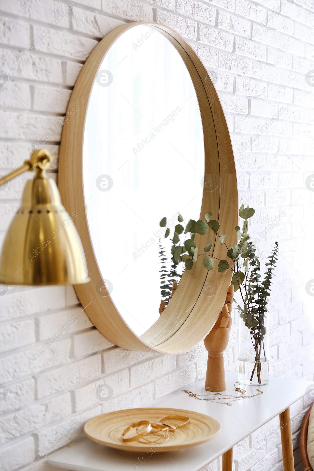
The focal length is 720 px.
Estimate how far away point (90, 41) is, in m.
1.514
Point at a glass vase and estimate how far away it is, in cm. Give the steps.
Position in the image: (254, 350)
Edge pixels: (253, 385), (254, 317)
Span in the image = sqrt((254 - 253)**2 + (385 - 317)**2) = 68 px
Real span ~ 17.4 cm
Depth = focal length * real span / span in the image = 720 * 17.4 / 68 = 184.2 cm
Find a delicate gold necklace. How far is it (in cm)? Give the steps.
Position in the image: (220, 398)
Edge pixels: (182, 392), (261, 393)
Span in the image = sqrt((261 - 182)**2 + (393 - 392)**2) = 79 px
Real span ~ 19.0 cm
Depth = focal length * real span / span in the image = 720 * 19.0 / 79 = 173.2 cm
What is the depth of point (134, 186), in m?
1.649
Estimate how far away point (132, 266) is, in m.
1.647
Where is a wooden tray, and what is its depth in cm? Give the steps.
Position in the image: (127, 417)
Edge pixels: (84, 429), (219, 430)
Span in the image = sqrt((219 - 84)**2 + (430 - 429)**2) = 135 px
Real span ~ 28.0 cm
Depth = focal length * real span / span in the image = 720 * 28.0 / 135 = 149.3 cm
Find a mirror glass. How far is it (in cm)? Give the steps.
Position in the image: (141, 168)
Edge pixels: (134, 331), (146, 27)
Span in the image = sqrt((146 - 134)**2 + (331 - 27)**2) = 304 px
Real span ~ 69.9 cm
Depth = focal length * real span / span in the image = 720 * 69.9 / 304 = 165.6 cm
